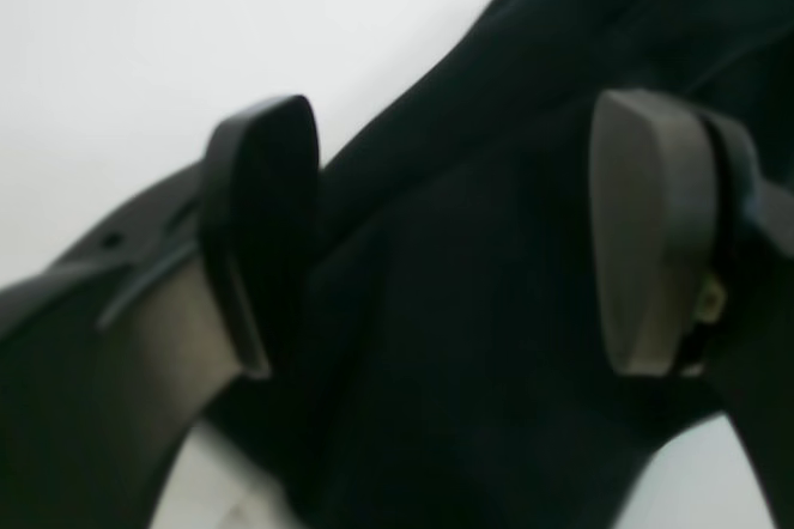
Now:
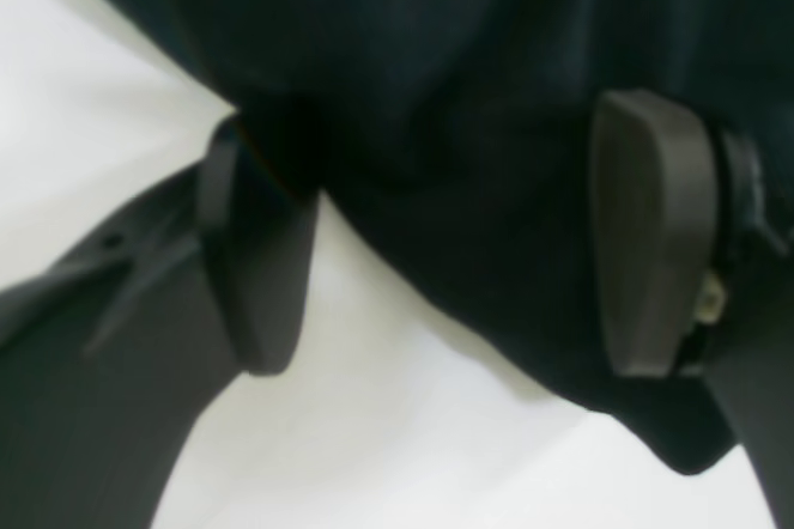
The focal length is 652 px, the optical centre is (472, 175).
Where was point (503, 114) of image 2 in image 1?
[428, 150]
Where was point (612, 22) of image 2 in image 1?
[478, 98]
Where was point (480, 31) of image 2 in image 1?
[414, 114]
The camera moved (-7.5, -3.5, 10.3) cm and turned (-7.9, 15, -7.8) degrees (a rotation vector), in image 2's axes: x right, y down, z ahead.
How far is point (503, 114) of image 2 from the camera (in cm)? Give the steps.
Match in image 1: (428, 150)
Lens distortion: small
With the camera's turn undone = (428, 150) rotated by (7.9, -15, 7.8) degrees = (258, 36)
Disparity in x = 258 − 503 = -245 px
Pixels from centre = 258 − 472 = -214 px
Depth = (focal length × move right − pixels from centre × move ahead) / disparity = (652 × (-7.5) − (-214) × 10.3) / (-245) = (-4890 − (-2204.2)) / (-245) = -2685.8 / (-245) = 11.0 cm
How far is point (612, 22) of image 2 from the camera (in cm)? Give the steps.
Match in image 1: (478, 98)
Lens distortion: small
With the camera's turn undone = (478, 98) rotated by (7.9, -15, 7.8) degrees = (319, -10)
Disparity in x = 319 − 612 = -293 px
Pixels from centre = 319 − 472 = -153 px
Depth = (focal length × move right − pixels from centre × move ahead) / disparity = (652 × (-7.5) − (-153) × 10.3) / (-293) = (-4890 − (-1575.9)) / (-293) = -3314.1 / (-293) = 11.3 cm
